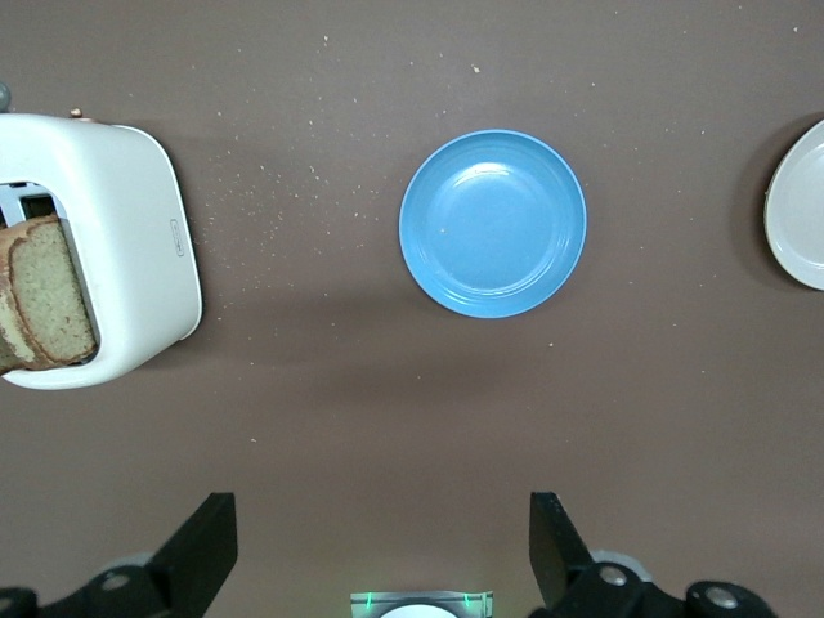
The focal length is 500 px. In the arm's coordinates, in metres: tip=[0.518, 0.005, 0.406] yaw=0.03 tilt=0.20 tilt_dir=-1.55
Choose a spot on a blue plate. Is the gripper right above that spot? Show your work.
Blue plate: pixel (493, 211)
Spot straight below the gripper: (407, 265)
Error right in the picture ~ 0.095 m
Error up in the picture ~ 0.058 m
Picture right, in the arm's axes = (cos(yaw), sin(yaw)) = (cos(0.03), sin(0.03)) = (1.000, 0.030)
Picture up, in the arm's axes = (-sin(yaw), cos(yaw)) = (-0.030, 1.000)
Move = error right * picture right + error up * picture up = 0.095 * (1.000, 0.030) + 0.058 * (-0.030, 1.000) = (0.093, 0.061) m
Goal = tip + move = (0.518, 0.005) + (0.093, 0.061) = (0.611, 0.066) m
Length of the move = sqrt(0.093**2 + 0.061**2) = 0.111 m
Lined up (within 0.02 m)? 0.111 >= 0.02, so no
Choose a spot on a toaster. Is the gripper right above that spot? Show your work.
Toaster: pixel (98, 174)
Spot straight below the gripper: (407, 265)
Error right in the picture ~ -0.242 m
Error up in the picture ~ 0.107 m
Picture right, in the arm's axes = (cos(yaw), sin(yaw)) = (cos(0.03), sin(0.03)) = (1.000, 0.030)
Picture up, in the arm's axes = (-sin(yaw), cos(yaw)) = (-0.030, 1.000)
Move = error right * picture right + error up * picture up = -0.242 * (1.000, 0.030) + 0.107 * (-0.030, 1.000) = (-0.245, 0.100) m
Goal = tip + move = (0.518, 0.005) + (-0.245, 0.100) = (0.273, 0.105) m
Length of the move = sqrt((-0.245)**2 + 0.100**2) = 0.265 m
Lined up (within 0.02 m)? 0.265 >= 0.02, so no
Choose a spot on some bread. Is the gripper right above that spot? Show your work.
Bread: pixel (44, 318)
Spot straight below the gripper: (407, 265)
Error right in the picture ~ -0.259 m
Error up in the picture ~ 0.008 m (as if seen from straight overhead; perspective puts the point's pixel below the landing spot)
Picture right, in the arm's axes = (cos(yaw), sin(yaw)) = (cos(0.03), sin(0.03)) = (1.000, 0.030)
Picture up, in the arm's axes = (-sin(yaw), cos(yaw)) = (-0.030, 1.000)
Move = error right * picture right + error up * picture up = -0.259 * (1.000, 0.030) + 0.008 * (-0.030, 1.000) = (-0.259, 0.000) m
Goal = tip + move = (0.518, 0.005) + (-0.259, 0.000) = (0.259, 0.005) m
Length of the move = sqrt((-0.259)**2 + 0.000**2) = 0.259 m
Lined up (within 0.02 m)? 0.259 >= 0.02, so no
